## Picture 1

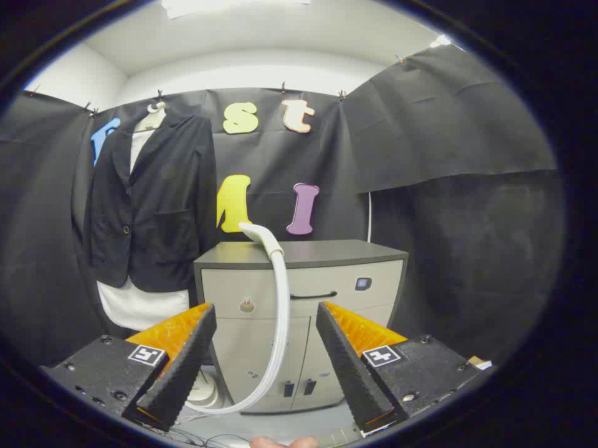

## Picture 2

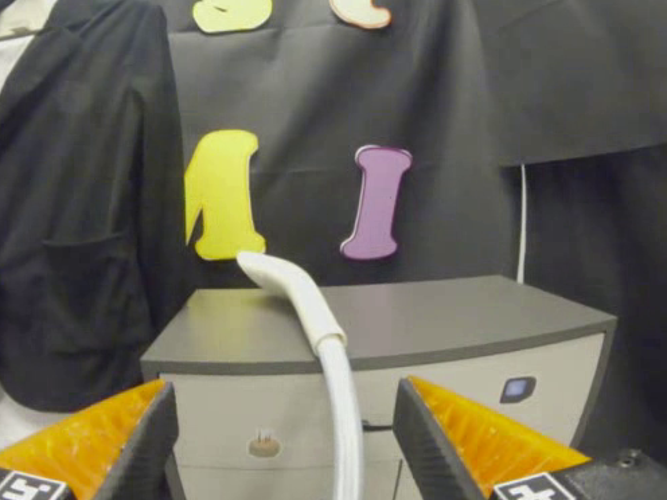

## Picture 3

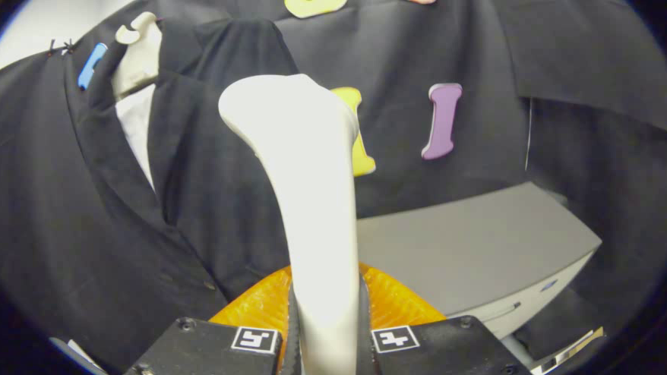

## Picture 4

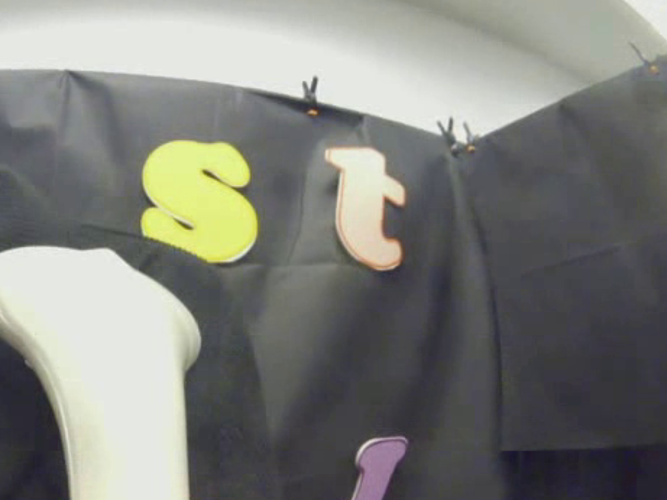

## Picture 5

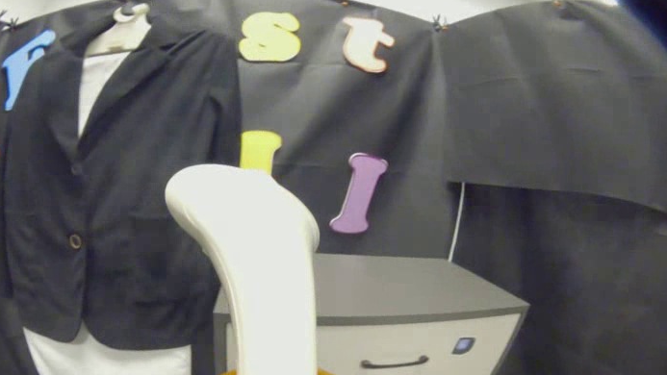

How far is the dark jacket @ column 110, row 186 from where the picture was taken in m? 0.354
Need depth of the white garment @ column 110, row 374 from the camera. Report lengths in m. 0.314
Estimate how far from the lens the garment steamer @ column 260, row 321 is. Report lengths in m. 0.105
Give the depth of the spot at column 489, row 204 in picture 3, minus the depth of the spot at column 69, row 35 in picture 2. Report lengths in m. 0.081
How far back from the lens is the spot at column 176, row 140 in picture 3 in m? 0.243
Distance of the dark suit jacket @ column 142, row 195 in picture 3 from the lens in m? 0.259
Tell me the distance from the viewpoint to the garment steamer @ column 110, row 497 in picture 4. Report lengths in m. 0.087
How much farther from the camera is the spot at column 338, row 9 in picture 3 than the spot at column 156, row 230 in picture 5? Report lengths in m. 0.192
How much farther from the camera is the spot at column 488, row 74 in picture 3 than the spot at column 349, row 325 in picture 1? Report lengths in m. 0.542
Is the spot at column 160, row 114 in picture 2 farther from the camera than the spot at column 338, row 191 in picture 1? Nope
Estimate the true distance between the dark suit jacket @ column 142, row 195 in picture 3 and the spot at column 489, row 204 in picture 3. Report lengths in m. 0.679
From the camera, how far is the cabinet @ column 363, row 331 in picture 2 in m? 0.494
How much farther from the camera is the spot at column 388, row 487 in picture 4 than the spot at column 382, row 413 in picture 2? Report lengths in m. 0.348
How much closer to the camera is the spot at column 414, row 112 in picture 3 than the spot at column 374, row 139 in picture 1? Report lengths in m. 0.139
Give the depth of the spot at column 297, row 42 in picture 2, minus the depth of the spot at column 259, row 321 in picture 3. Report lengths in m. 0.863
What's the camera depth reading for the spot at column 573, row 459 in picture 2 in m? 0.083
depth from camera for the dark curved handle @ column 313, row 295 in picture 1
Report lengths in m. 0.452
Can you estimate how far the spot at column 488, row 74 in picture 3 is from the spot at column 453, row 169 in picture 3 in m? 0.434
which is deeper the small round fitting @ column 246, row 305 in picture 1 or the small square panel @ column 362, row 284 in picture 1 small square panel
